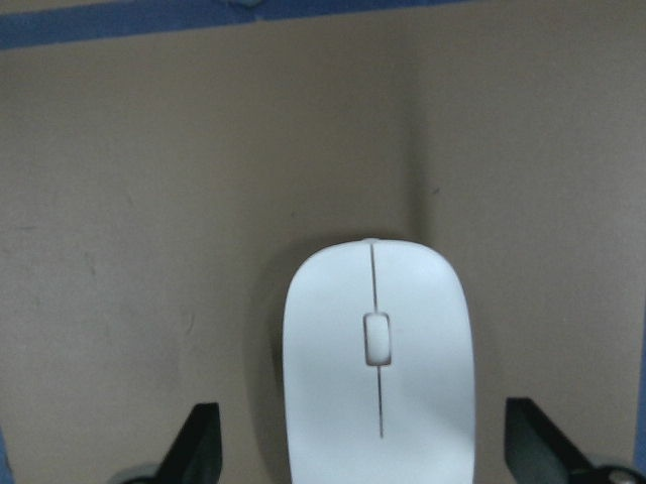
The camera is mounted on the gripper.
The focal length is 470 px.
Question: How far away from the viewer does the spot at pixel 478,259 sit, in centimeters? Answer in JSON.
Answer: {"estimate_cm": 15.6}

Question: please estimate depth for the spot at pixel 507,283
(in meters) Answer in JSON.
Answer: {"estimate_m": 0.158}

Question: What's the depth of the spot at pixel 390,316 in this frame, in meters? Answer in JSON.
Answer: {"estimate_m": 0.140}

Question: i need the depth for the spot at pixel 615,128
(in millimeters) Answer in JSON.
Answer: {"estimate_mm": 145}

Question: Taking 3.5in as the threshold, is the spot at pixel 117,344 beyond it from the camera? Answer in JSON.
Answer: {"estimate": true}

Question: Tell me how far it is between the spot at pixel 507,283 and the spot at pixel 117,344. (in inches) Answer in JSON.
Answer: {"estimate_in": 5.4}

